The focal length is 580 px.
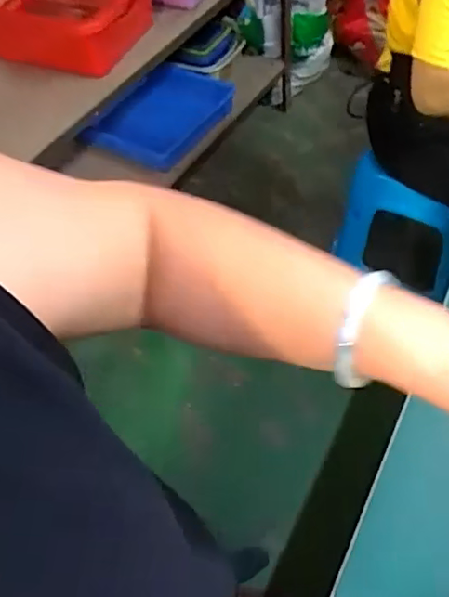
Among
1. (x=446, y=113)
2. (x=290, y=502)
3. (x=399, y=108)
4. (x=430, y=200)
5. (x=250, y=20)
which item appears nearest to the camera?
(x=446, y=113)

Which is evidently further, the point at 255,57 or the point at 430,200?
the point at 255,57

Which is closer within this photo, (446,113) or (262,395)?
(446,113)

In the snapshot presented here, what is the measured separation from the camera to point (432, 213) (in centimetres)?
116.8

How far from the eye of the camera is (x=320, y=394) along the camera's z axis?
1346 millimetres

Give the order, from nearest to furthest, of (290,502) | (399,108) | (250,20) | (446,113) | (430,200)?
1. (446,113)
2. (399,108)
3. (430,200)
4. (290,502)
5. (250,20)

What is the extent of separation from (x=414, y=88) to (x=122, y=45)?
696 millimetres

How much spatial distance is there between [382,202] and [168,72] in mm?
897

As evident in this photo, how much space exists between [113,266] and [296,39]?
172.7 centimetres

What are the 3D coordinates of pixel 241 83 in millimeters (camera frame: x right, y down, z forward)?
(55, -686, 1808)

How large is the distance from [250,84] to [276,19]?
0.683ft

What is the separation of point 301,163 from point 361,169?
38.66 inches

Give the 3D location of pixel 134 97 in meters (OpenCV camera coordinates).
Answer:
(-0.289, -0.651, 1.866)

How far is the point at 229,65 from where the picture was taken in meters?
1.801

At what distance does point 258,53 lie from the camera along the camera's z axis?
1.857 metres

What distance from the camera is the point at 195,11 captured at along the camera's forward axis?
4.532 ft

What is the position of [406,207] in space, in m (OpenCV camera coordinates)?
(0.385, -0.192, 1.192)

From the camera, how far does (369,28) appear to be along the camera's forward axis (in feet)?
6.471

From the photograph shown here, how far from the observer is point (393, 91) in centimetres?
99.4

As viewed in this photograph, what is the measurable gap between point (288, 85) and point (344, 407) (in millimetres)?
1134

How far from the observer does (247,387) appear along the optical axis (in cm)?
139.9

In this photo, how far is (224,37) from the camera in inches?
69.84
